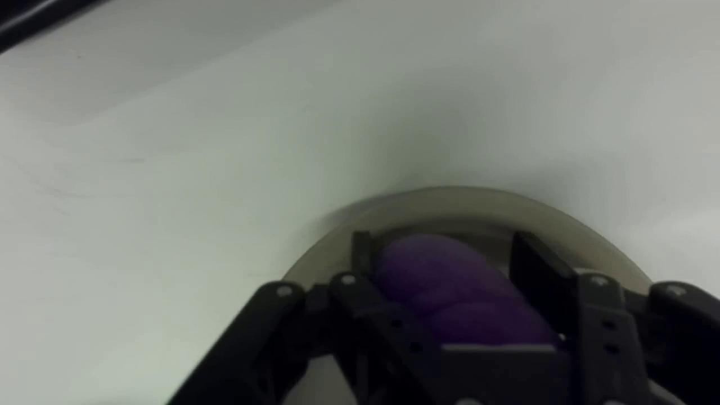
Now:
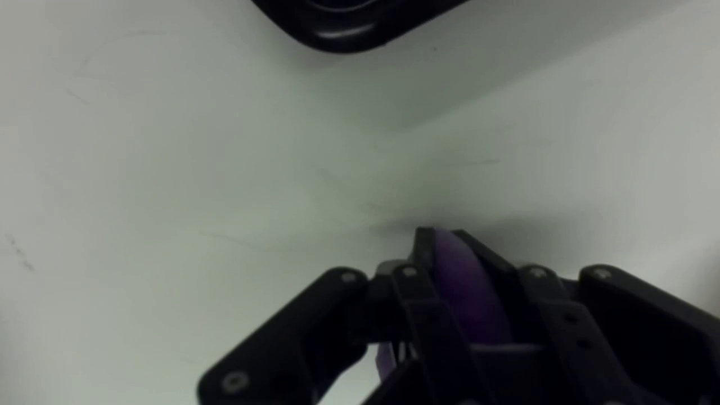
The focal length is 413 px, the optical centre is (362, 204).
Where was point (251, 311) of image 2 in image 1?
out of view
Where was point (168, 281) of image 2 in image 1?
out of view
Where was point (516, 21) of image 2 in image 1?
[133, 36]
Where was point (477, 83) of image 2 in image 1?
[112, 88]
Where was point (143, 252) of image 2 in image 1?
out of view
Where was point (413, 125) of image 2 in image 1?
[67, 120]
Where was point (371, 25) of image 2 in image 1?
out of view
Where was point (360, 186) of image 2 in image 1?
[35, 170]
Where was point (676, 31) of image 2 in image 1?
[258, 60]
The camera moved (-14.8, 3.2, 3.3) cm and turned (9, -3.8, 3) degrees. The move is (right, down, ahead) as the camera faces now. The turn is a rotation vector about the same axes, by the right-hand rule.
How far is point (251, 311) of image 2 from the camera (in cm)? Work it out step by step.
In image 1: out of view, so can't triangulate
Estimated depth ≈ 20.4 cm
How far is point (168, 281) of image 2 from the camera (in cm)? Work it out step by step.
In image 1: out of view, so can't triangulate
Estimated depth ≈ 21.0 cm
